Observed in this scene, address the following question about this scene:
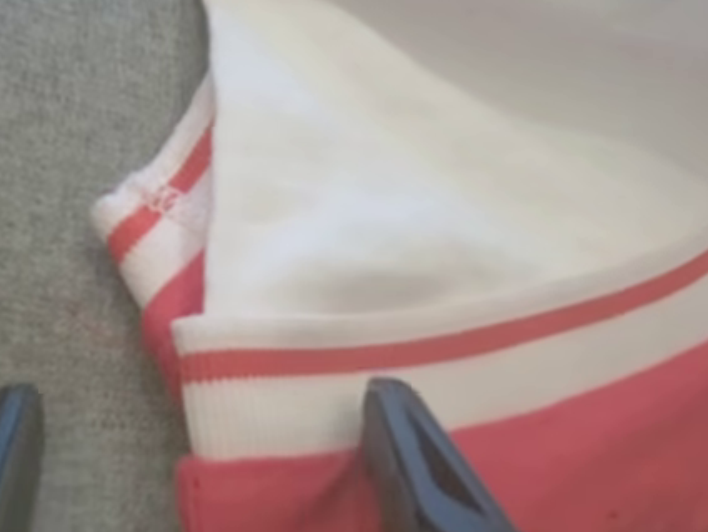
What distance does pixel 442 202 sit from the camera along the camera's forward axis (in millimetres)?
139

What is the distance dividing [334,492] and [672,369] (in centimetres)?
6.8

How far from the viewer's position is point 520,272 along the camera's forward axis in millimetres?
141

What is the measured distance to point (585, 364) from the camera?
0.14 metres

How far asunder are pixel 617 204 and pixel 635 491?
54 mm

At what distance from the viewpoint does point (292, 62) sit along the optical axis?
0.460 ft

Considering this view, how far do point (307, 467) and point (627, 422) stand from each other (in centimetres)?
5.6

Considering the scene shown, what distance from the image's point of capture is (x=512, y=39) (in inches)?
6.20

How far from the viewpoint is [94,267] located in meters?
0.11

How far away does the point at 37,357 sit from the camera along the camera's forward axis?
9.9 cm

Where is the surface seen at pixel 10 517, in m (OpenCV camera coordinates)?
(-0.035, 0.026, 0.077)

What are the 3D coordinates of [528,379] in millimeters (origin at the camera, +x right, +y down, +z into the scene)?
(26, 17, 130)

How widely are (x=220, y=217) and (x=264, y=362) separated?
0.02 metres

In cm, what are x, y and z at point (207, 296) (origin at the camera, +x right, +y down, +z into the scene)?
(-2.0, 0.4, 11.0)

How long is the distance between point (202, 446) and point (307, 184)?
0.150 feet

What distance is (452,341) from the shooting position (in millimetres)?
125

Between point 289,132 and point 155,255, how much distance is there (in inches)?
1.28

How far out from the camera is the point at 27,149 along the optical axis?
0.11 metres
